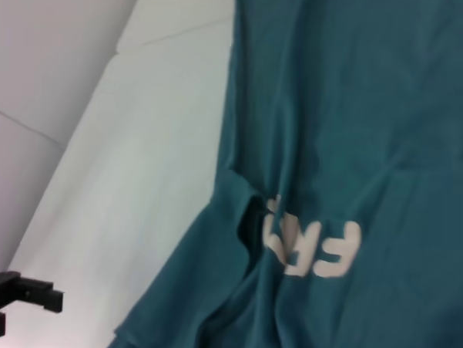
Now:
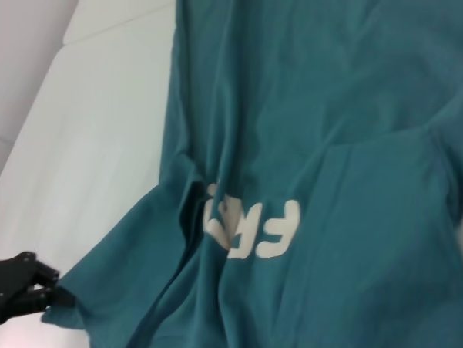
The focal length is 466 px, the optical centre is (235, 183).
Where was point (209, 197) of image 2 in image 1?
[269, 212]
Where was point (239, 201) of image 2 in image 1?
[296, 218]
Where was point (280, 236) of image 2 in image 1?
[339, 256]
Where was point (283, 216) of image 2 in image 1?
[342, 236]
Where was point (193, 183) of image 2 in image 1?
[252, 197]
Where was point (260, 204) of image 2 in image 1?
[318, 223]
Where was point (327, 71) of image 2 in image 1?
[391, 94]
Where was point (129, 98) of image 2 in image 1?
[184, 109]
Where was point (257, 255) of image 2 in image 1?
[315, 273]
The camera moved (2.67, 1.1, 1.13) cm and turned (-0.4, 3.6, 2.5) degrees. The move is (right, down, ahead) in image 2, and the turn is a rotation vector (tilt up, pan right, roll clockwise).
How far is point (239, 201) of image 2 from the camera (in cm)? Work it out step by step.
Same point in image 1: (296, 218)
Lens distortion: small
Without the rotation = (296, 218) rotated by (0.4, -3.6, -2.5) degrees = (268, 212)
Disparity in x = 268 − 239 = 29 px
Pixels from centre = 268 − 235 = 33 px
Depth = (focal length × move right − pixels from centre × move ahead) ÷ disparity = (466 × 2.67 − 33 × 1.13) ÷ 29 = (1244.22 − 37.29) ÷ 29 = 1206.93 ÷ 29 = 41.6 cm
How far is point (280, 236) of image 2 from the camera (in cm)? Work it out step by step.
Same point in image 1: (339, 256)
Lens distortion: small
Without the rotation = (339, 256) rotated by (0.4, -3.6, -2.5) degrees = (312, 248)
Disparity in x = 312 − 280 = 32 px
Pixels from centre = 312 − 235 = 77 px
Depth = (focal length × move right − pixels from centre × move ahead) ÷ disparity = (466 × 2.67 − 77 × 1.13) ÷ 32 = (1244.22 − 87.01) ÷ 32 = 1157.21 ÷ 32 = 36.2 cm
